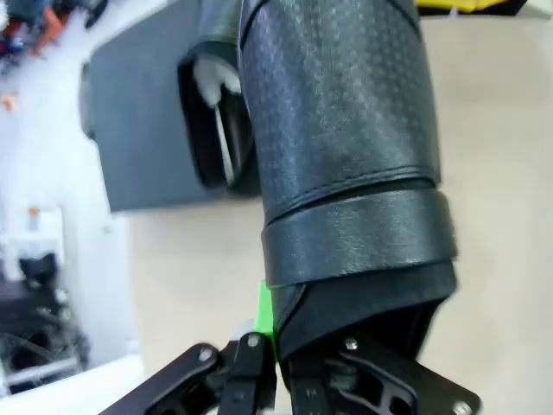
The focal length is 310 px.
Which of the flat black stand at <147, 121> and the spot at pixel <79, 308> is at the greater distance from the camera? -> spot at pixel <79, 308>
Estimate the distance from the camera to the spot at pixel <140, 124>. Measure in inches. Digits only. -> 14.4
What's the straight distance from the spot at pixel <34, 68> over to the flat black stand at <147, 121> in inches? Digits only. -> 148.8
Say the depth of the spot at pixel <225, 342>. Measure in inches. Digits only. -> 16.2
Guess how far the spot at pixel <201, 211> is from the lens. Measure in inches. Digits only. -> 16.8
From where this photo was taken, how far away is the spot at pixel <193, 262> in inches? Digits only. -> 17.0
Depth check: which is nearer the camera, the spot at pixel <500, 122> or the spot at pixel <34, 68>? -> spot at pixel <500, 122>
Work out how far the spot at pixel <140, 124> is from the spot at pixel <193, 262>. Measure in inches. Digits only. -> 8.0
